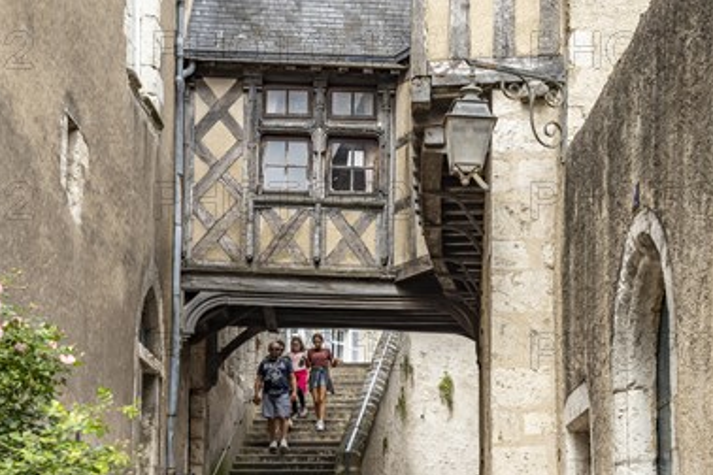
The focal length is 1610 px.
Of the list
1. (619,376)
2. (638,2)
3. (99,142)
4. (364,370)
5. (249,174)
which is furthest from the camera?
(364,370)

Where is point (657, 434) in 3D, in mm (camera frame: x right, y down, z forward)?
(1220, 799, 6535)

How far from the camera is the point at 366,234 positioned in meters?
15.8

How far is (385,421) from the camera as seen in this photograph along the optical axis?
21125 millimetres

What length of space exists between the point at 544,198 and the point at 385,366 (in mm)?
12108

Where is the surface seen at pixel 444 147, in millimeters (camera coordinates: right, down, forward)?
(519, -530, 9536)

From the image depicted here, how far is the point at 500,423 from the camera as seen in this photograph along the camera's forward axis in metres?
9.88

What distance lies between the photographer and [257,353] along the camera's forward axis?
25093mm

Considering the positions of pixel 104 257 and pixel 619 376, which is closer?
pixel 619 376

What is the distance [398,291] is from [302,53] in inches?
99.4

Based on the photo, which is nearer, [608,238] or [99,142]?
[608,238]

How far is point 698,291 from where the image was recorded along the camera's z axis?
16.6ft

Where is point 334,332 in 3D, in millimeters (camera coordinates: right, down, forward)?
(-393, 1725, 29139)

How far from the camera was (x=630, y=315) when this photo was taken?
662cm

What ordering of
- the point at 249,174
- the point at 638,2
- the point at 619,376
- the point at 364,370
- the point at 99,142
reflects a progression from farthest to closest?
the point at 364,370 → the point at 249,174 → the point at 99,142 → the point at 638,2 → the point at 619,376

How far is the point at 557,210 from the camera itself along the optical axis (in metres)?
9.68

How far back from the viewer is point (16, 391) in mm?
5821

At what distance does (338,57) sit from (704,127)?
11086 mm

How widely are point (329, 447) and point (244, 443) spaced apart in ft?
4.00

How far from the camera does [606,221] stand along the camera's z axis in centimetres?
713

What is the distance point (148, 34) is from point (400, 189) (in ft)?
9.93

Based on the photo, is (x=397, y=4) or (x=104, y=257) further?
(x=397, y=4)

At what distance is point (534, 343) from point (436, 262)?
2.87 meters
